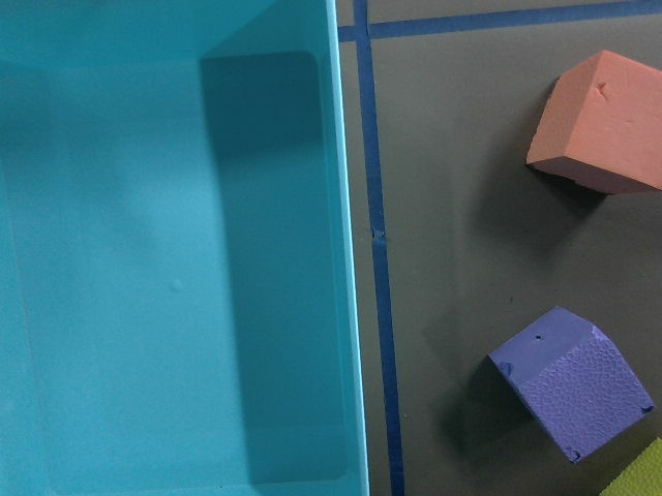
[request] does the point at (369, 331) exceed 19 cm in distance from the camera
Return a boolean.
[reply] True
